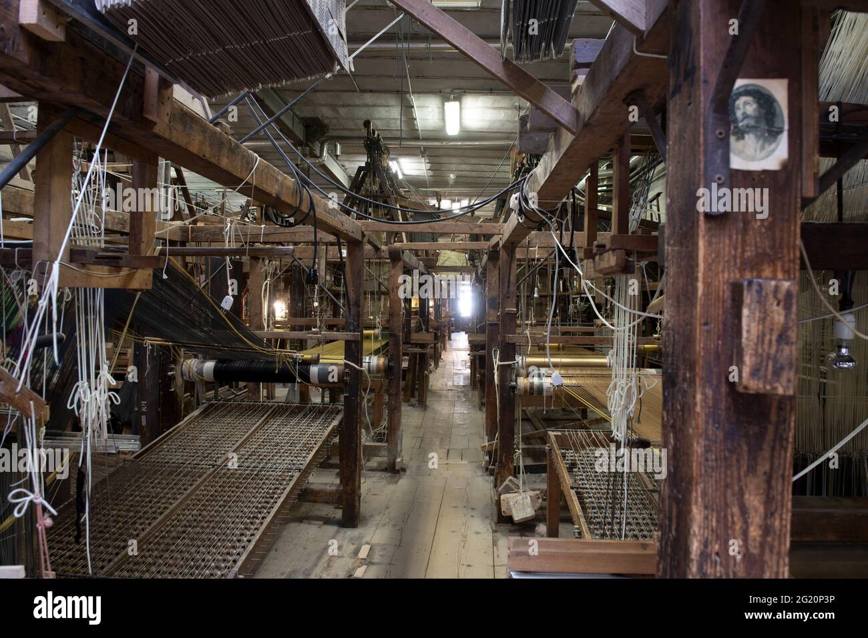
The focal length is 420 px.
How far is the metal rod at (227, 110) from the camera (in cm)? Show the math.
Opposite edges: (208, 106), (249, 91)
Real size ~ 18.2 cm
Apparent size = sqrt((249 - 208)**2 + (106 - 91)**2) = 44 px
Depth = focal length * real size / apparent size = 420 * 18.2 / 44 = 173.7 cm
